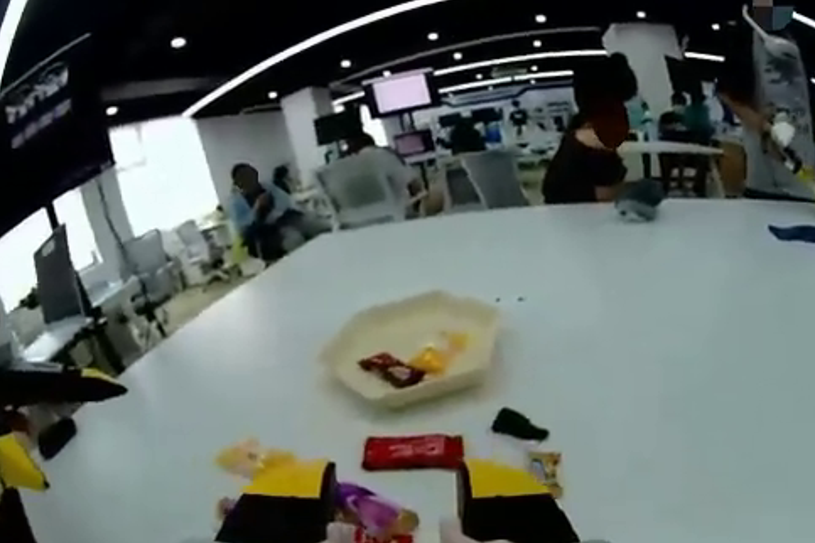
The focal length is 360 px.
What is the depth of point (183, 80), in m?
3.264
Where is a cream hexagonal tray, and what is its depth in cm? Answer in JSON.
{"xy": [397, 329], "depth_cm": 47.8}
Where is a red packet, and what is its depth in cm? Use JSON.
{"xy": [415, 451], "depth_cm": 27.2}
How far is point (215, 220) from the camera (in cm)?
422.2
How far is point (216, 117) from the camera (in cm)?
498.7
